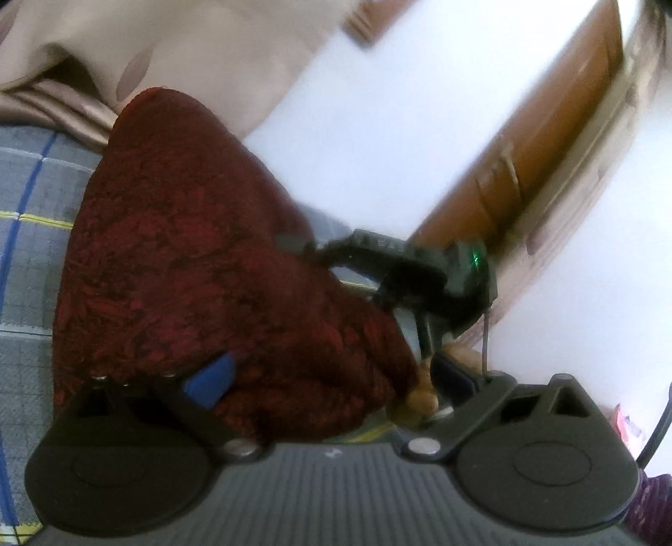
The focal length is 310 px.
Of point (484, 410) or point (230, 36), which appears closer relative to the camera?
point (484, 410)

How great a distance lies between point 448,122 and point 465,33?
0.715 ft

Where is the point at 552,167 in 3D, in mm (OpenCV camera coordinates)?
(879, -450, 967)

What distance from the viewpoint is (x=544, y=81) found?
624mm

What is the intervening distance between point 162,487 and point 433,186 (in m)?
0.79

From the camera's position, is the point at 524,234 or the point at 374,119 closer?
the point at 374,119

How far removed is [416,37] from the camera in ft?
1.38

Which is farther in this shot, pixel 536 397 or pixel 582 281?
pixel 582 281

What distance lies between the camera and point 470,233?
994 mm

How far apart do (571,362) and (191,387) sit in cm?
161.0

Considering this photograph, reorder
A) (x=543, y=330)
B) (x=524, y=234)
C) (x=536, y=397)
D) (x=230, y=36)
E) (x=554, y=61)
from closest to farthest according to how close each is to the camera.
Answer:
(x=536, y=397) < (x=230, y=36) < (x=554, y=61) < (x=524, y=234) < (x=543, y=330)

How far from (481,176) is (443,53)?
41.5 cm

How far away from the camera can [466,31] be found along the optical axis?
43.7 cm

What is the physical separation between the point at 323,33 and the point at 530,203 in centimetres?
104.0

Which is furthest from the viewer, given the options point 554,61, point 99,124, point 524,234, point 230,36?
point 524,234

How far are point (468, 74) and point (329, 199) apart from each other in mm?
427

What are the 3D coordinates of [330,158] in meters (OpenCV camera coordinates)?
(-0.007, -0.225, 0.549)

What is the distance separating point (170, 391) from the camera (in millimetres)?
79

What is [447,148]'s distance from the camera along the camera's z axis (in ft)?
2.16

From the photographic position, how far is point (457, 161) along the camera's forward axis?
0.71 meters

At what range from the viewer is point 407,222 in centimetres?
78.6

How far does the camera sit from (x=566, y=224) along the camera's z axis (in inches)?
39.90

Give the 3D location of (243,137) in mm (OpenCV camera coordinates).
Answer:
(-137, -214, 421)
